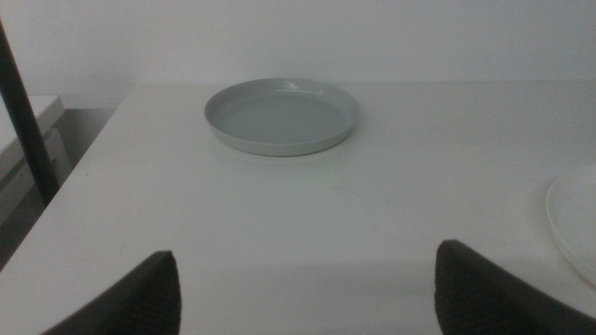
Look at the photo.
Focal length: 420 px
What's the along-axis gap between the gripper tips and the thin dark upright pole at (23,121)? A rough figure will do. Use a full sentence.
Projected onto the approach axis, the distance from the fingertips to the thin dark upright pole at (23,121) comes to 0.26 m.

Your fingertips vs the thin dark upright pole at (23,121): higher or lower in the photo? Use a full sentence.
The fingertips are lower in the photo.

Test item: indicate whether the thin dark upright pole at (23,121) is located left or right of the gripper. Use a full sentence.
From the hand's current position, the thin dark upright pole at (23,121) is to the left.

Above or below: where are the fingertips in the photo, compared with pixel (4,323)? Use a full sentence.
The fingertips appear above pixel (4,323) in the photo.

